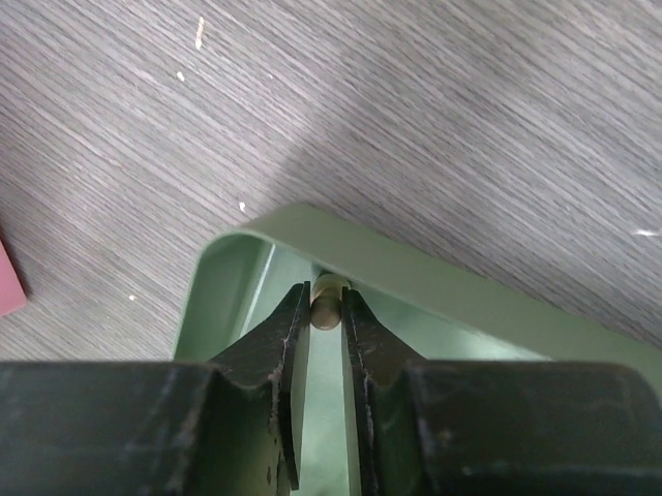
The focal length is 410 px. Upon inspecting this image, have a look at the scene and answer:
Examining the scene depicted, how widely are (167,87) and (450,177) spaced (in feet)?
0.38

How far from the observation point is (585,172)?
0.14 m

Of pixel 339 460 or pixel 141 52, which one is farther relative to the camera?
pixel 339 460

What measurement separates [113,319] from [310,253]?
0.14 meters

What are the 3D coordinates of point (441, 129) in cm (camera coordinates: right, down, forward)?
(3.9, -4.2, 14.4)

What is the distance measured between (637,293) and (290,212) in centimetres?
13.0

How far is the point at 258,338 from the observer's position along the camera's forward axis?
9.4cm

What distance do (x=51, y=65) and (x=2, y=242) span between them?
0.289ft

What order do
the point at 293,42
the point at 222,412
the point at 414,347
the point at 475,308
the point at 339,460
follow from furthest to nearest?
the point at 339,460 → the point at 414,347 → the point at 293,42 → the point at 475,308 → the point at 222,412

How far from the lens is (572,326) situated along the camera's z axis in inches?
5.40

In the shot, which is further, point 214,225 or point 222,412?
point 214,225

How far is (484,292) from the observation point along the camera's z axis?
0.13 meters

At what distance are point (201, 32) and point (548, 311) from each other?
163mm

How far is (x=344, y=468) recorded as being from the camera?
18.9cm

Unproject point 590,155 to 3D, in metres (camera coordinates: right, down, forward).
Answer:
(0.089, -0.032, 0.138)

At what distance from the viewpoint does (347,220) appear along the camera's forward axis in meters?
0.16

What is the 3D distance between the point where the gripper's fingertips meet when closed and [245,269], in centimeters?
3.3

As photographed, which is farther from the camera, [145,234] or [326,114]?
[145,234]

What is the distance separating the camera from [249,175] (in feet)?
0.53

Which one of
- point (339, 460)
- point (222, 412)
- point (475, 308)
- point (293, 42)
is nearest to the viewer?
point (222, 412)

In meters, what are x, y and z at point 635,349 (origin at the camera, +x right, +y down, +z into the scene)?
(0.107, 0.036, 0.141)

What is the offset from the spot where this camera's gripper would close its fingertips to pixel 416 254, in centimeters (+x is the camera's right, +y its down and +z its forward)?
(3.3, -1.5, -0.2)

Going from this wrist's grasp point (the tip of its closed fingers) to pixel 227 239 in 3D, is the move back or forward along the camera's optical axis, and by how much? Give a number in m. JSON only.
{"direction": "back", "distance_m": 0.038}

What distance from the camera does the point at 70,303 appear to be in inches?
7.62

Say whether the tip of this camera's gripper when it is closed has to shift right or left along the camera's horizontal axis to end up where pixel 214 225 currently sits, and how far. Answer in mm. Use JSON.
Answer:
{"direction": "left", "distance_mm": 47}

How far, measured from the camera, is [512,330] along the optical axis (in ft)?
0.36

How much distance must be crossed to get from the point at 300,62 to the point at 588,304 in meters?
0.14
